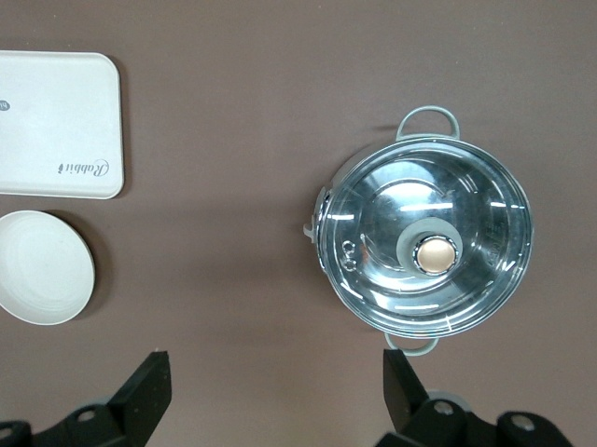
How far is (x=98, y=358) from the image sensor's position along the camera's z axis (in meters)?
0.64

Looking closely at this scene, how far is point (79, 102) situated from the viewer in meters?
0.56

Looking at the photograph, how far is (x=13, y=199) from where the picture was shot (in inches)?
23.57

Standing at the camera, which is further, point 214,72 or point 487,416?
point 487,416

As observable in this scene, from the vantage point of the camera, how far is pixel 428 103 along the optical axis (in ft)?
1.69

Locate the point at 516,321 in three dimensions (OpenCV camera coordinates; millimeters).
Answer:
(337, 152, 560)

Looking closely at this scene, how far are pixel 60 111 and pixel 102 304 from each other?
323 mm

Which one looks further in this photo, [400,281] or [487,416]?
[487,416]

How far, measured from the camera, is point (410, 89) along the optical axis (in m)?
0.51

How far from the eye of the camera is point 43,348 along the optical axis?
2.123 ft

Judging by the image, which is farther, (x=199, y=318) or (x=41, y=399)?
(x=41, y=399)

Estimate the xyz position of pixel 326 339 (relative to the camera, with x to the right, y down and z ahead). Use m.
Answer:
(0.043, 0.189, 0.594)

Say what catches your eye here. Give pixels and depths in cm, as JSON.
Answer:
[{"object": "tray", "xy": [56, 120], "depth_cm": 56.4}, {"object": "plate", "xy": [42, 267], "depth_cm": 61.2}]

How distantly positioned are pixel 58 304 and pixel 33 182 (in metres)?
0.21

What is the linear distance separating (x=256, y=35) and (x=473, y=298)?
46.6cm

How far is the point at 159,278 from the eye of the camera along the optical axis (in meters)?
0.60

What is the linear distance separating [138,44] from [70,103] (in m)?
0.14

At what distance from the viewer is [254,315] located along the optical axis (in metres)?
0.60
